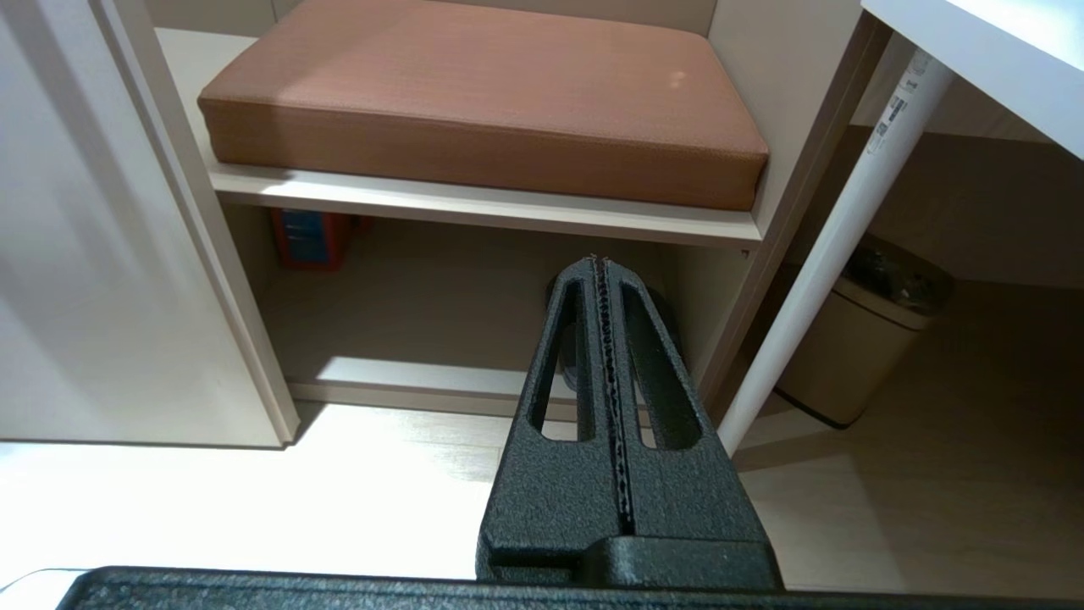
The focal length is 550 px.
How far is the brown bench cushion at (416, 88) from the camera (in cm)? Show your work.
Real span ~ 68.0 cm
Edges: (222, 71), (751, 120)
Span in the image = sqrt((751 - 222)**2 + (120 - 71)**2) = 531 px
Distance = focal length * real span / span in the image = 550 * 68.0 / 531 = 70.4 cm
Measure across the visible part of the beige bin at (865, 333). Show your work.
Real span ~ 33.0 cm
Edges: (815, 416), (913, 255)
Span in the image = sqrt((913 - 815)**2 + (416 - 255)**2) = 188 px
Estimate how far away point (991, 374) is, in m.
1.153
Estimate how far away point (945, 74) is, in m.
0.459
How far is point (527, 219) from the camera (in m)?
0.677
